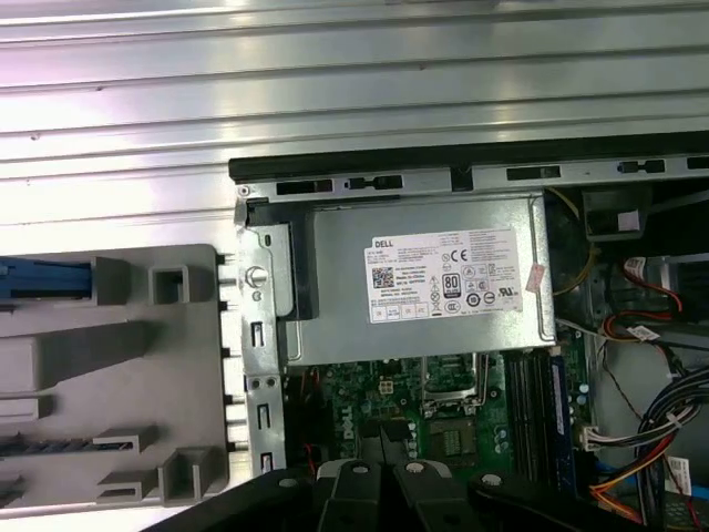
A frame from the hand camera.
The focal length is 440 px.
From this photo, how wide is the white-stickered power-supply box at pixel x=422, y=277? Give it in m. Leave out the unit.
0.108
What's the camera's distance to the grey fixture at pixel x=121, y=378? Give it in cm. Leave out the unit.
36.2
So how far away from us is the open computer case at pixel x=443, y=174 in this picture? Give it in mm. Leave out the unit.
213
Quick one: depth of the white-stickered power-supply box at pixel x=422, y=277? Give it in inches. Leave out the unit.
8.7
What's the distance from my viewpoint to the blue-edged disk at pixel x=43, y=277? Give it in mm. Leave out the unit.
279
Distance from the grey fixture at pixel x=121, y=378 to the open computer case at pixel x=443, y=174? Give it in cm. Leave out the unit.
31.1
